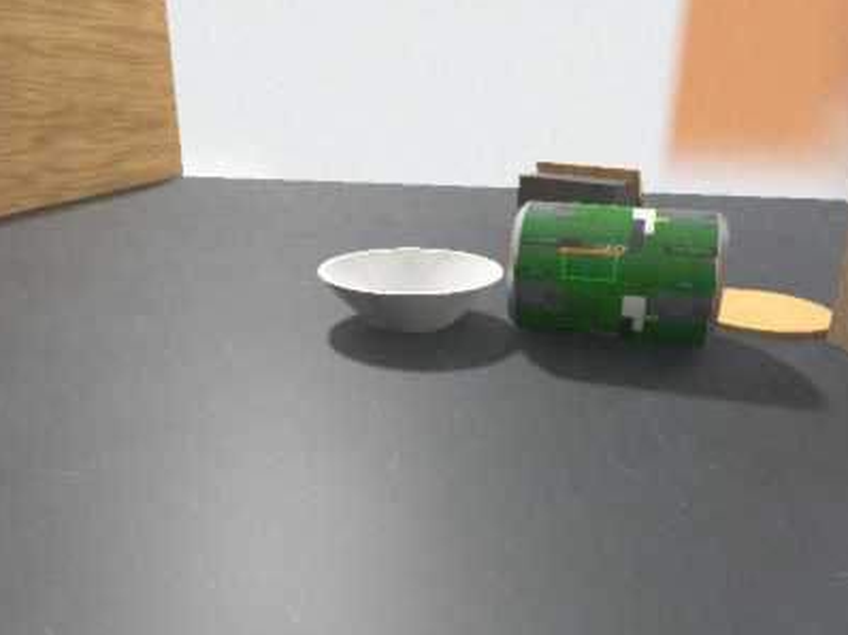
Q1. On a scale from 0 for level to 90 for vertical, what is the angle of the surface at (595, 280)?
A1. about 84°

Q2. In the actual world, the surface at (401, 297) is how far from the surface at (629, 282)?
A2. about 4.7 inches

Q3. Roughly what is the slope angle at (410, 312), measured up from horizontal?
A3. about 47°

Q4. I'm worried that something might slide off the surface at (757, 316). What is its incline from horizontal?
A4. about 0°

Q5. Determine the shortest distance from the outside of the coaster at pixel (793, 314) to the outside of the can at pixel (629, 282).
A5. about 0.6 inches

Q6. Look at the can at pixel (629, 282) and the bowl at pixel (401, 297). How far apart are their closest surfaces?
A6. about 0.3 inches

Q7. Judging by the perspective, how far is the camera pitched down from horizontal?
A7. about 18°

